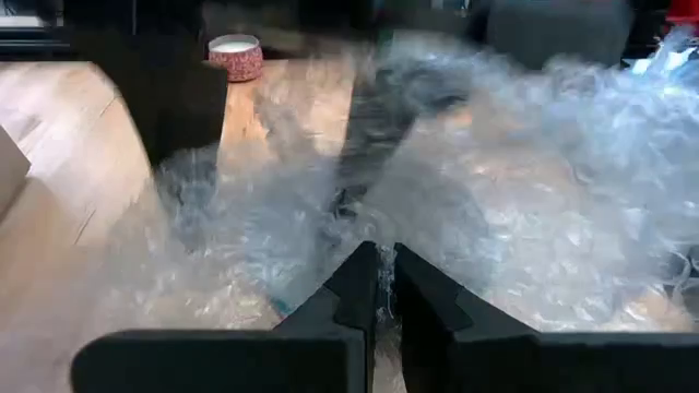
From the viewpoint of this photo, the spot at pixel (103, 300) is 188 mm away.
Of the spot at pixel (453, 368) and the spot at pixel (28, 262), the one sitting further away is the spot at pixel (28, 262).
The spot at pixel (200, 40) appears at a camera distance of 117 mm.
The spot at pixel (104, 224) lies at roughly 229 mm from the camera.
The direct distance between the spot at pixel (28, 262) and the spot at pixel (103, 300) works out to 61 mm.
